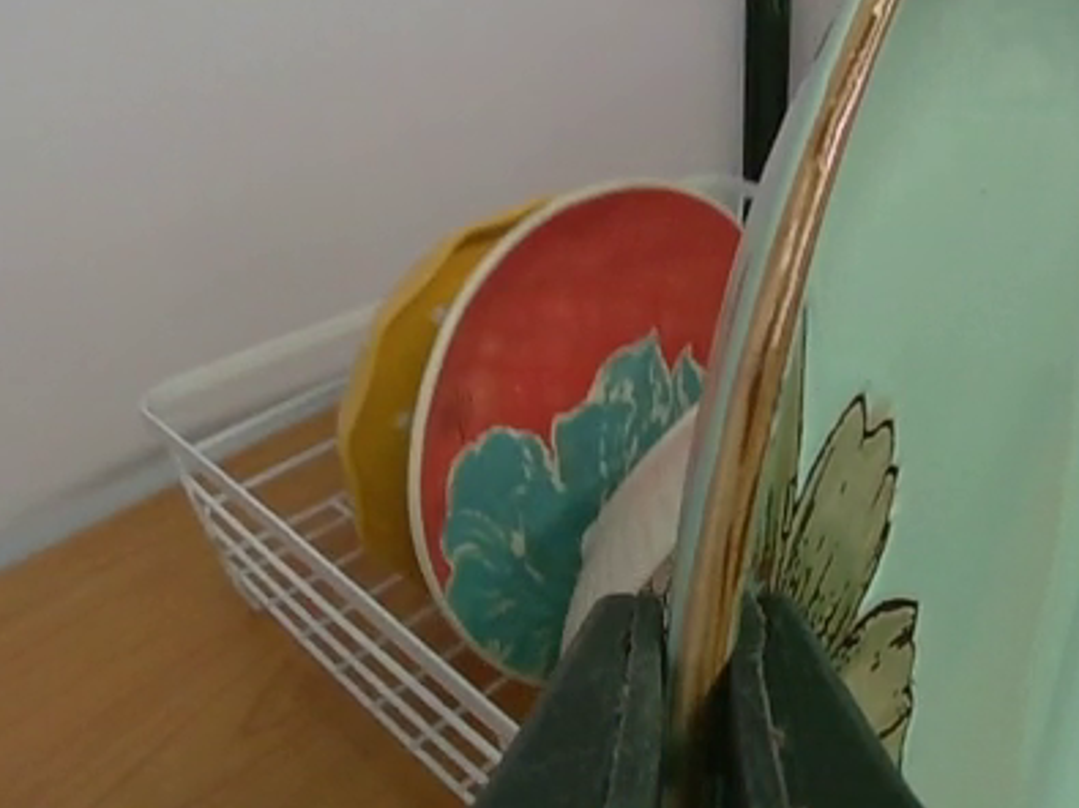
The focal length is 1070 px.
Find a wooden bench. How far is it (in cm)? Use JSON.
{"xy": [55, 762], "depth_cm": 44.0}
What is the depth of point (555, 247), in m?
0.417
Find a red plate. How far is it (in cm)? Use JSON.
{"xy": [588, 337], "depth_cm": 44.6}
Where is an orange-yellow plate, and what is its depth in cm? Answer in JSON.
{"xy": [391, 391], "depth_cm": 42.9}
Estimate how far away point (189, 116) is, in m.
0.583
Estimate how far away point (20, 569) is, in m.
0.549
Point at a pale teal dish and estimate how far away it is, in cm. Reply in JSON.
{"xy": [1039, 383], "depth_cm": 18.3}
